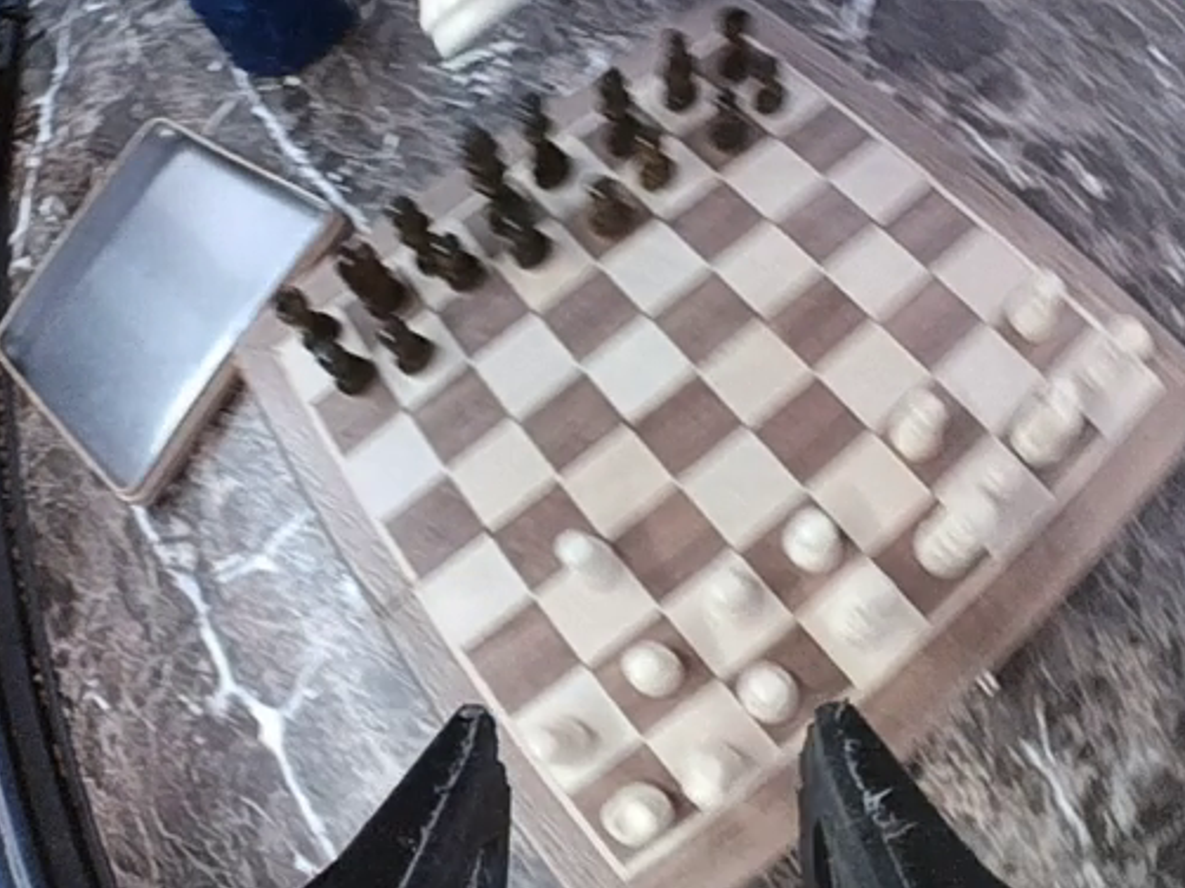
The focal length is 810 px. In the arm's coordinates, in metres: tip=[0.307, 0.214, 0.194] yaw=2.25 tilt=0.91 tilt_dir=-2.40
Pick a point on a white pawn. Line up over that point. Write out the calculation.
White pawn: at (810, 537)
Going straight down, the gripper lands at: (698, 722)
Offset right in the picture ~ 0.037 m
Offset up in the picture ~ 0.057 m
Picture right, in the arm's axes = (cos(yaw), sin(yaw)) = (cos(2.25), sin(2.25)) = (-0.628, 0.778)
Picture up, in the arm's axes = (-sin(yaw), cos(yaw)) = (-0.778, -0.628)
Move = offset right * picture right + offset up * picture up = 0.037 * (-0.628, 0.778) + 0.057 * (-0.778, -0.628) = (-0.068, -0.007) m
Goal = tip + move = (0.307, 0.214) + (-0.068, -0.007) = (0.239, 0.207) m
Distance to move = sqrt((-0.068)**2 + (-0.007)**2) = 0.068 m
Lined up before moving (within 0.02 m)? 0.068 >= 0.02, so no
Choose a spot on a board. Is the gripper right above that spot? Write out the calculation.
Board: at (690, 379)
Going straight down, the gripper lands at: (698, 722)
Offset right in the picture ~ -0.001 m
Offset up in the picture ~ 0.117 m
Picture right, in the arm's axes = (cos(yaw), sin(yaw)) = (cos(2.25), sin(2.25)) = (-0.628, 0.778)
Picture up, in the arm's axes = (-sin(yaw), cos(yaw)) = (-0.778, -0.628)
Move = offset right * picture right + offset up * picture up = -0.001 * (-0.628, 0.778) + 0.117 * (-0.778, -0.628) = (-0.090, -0.074) m
Goal = tip + move = (0.307, 0.214) + (-0.090, -0.074) = (0.217, 0.140) m
Distance to move = sqrt((-0.090)**2 + (-0.074)**2) = 0.117 m
Lined up (within 0.02 m)? 0.117 >= 0.02, so no
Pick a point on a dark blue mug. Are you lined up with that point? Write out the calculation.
Dark blue mug: at (277, 24)
Going straight down, the gripper lands at: (698, 722)
Offset right in the picture ~ -0.215 m
Offset up in the picture ~ 0.327 m
Picture right, in the arm's axes = (cos(yaw), sin(yaw)) = (cos(2.25), sin(2.25)) = (-0.628, 0.778)
Picture up, in the arm's axes = (-sin(yaw), cos(yaw)) = (-0.778, -0.628)
Move = offset right * picture right + offset up * picture up = -0.215 * (-0.628, 0.778) + 0.327 * (-0.778, -0.628) = (-0.119, -0.373) m
Goal = tip + move = (0.307, 0.214) + (-0.119, -0.373) = (0.188, -0.159) m
Distance to move = sqrt((-0.119)**2 + (-0.373)**2) = 0.392 m
Lined up (within 0.02 m)? 0.392 >= 0.02, so no
